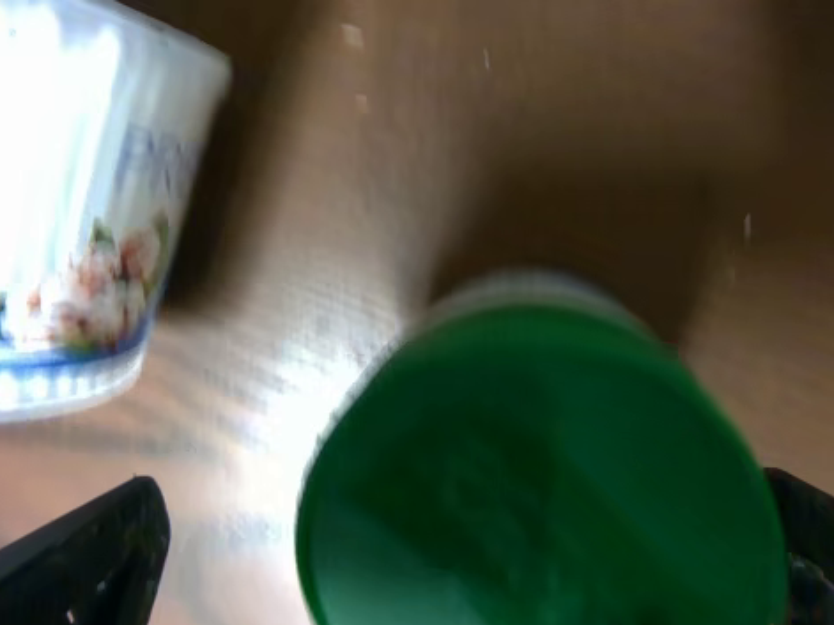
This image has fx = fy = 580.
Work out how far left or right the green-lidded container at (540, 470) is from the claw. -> 0.013 m right
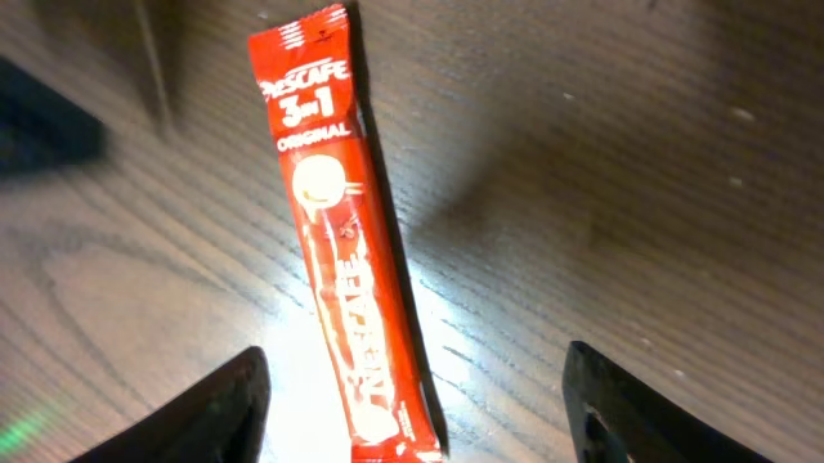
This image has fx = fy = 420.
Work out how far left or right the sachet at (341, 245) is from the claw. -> 0.021 m left
